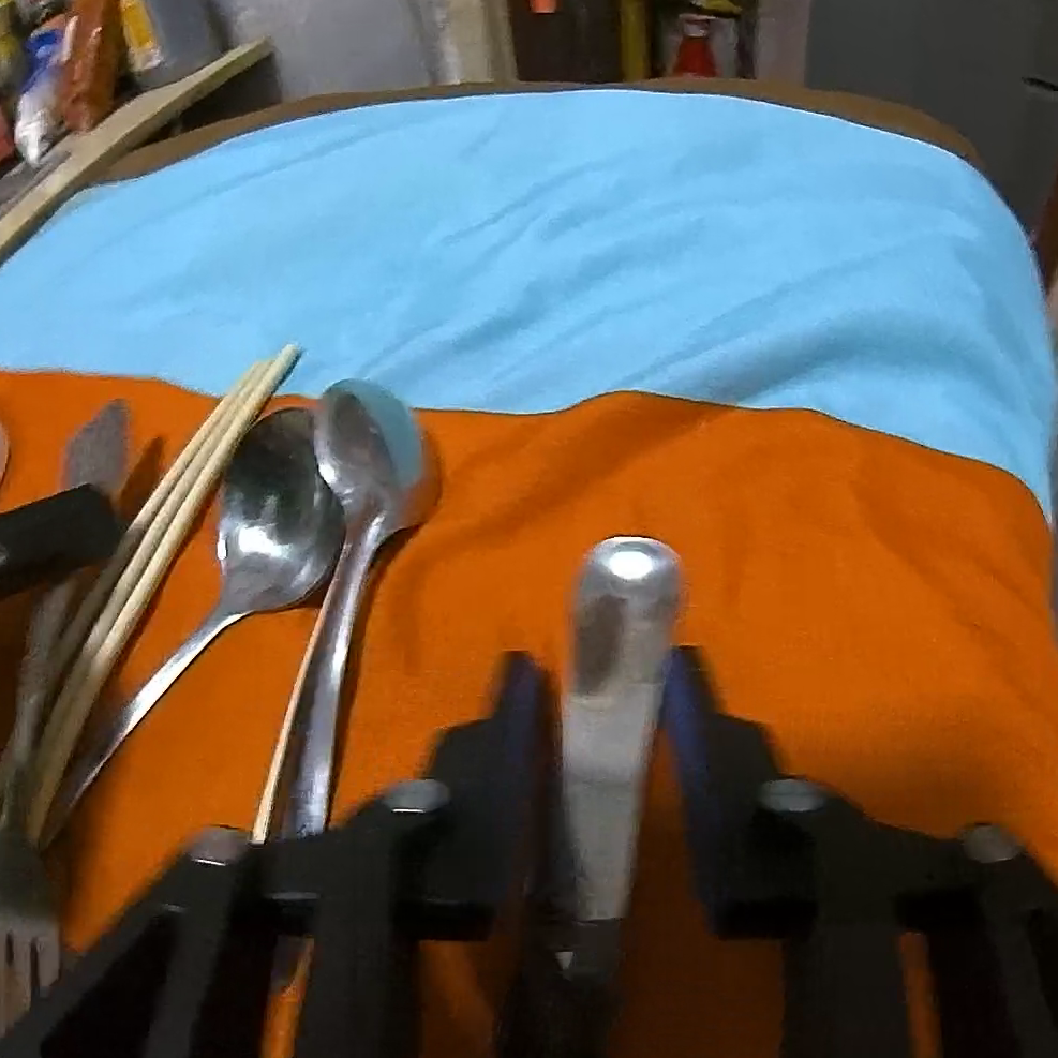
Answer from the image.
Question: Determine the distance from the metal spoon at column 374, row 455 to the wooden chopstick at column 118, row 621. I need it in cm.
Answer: Around 7.9 cm.

